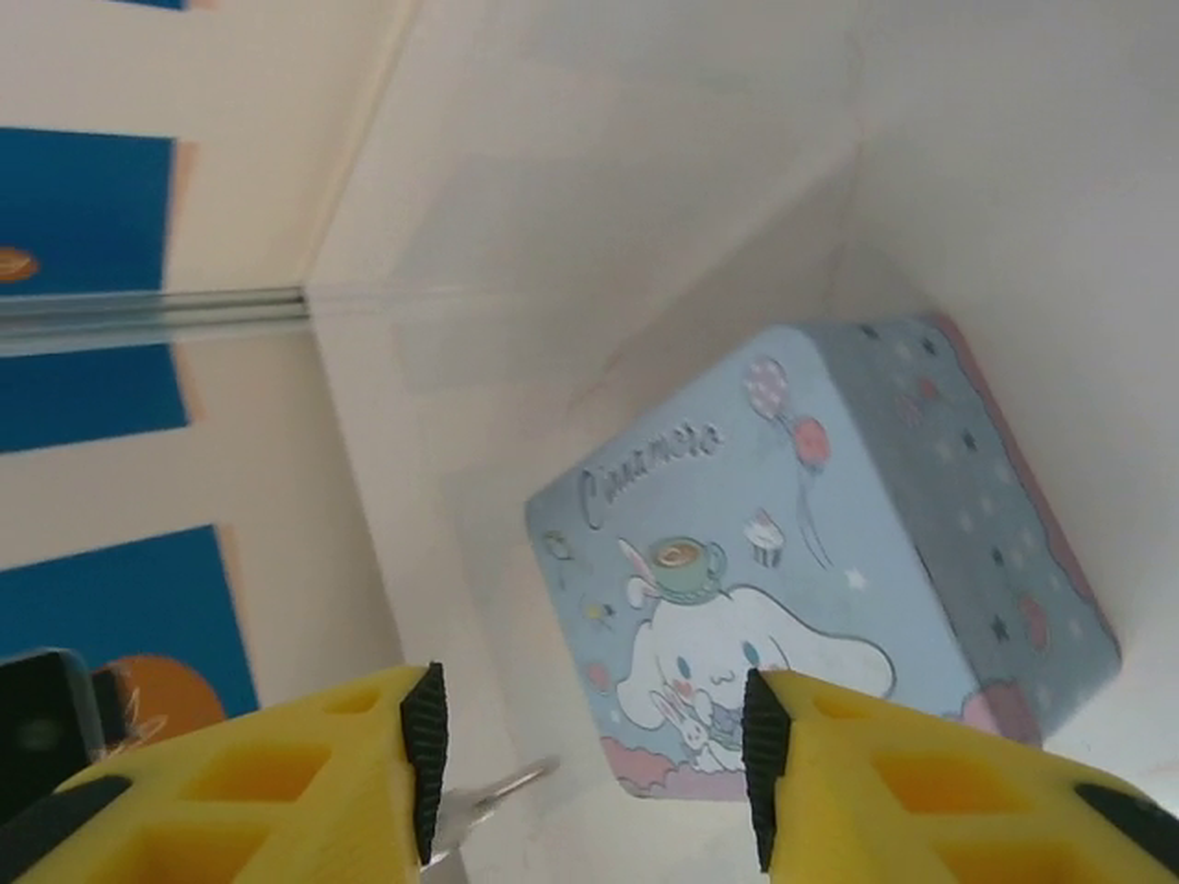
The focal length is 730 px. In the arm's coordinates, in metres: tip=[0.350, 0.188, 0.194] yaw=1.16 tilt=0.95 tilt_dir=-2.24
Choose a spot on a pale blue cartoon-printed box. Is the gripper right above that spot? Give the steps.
Pale blue cartoon-printed box: at (829, 514)
Spot straight below the gripper: (1124, 466)
Gap right in the picture ≈ -0.039 m
Gap up in the picture ≈ -0.010 m
Picture right, in the arm's axes = (cos(yaw), sin(yaw)) = (cos(1.16), sin(1.16)) = (0.399, 0.917)
Picture up, in the arm's axes = (-sin(yaw), cos(yaw)) = (-0.917, 0.399)
Move = gap right * picture right + gap up * picture up = -0.039 * (0.399, 0.917) + (-0.010) * (-0.917, 0.399) = (-0.006, -0.040) m
Target = tip + move = (0.350, 0.188) + (-0.006, -0.040) = (0.344, 0.148) m
Length of the move = sqrt((-0.006)^2 + (-0.040)^2) = 0.040 m
Lined up (within 0.02 m)? 0.040 >= 0.02, so no
